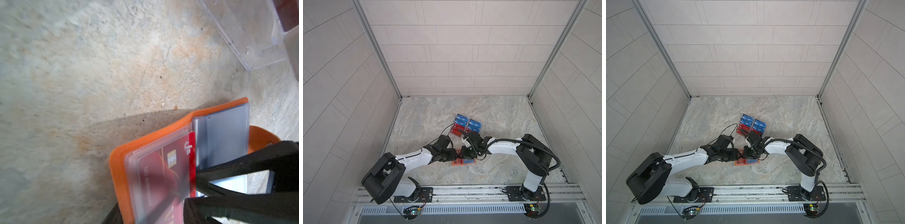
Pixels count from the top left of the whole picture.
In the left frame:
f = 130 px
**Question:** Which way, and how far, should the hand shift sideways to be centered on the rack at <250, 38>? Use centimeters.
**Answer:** Around 10.2 cm to the right.

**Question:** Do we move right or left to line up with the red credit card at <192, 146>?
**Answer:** Pretty sure it's right.

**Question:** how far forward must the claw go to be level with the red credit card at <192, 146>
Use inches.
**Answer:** Close to 1.1 in.

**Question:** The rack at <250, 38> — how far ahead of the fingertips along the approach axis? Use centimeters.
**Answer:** Approximately 10.1 cm.

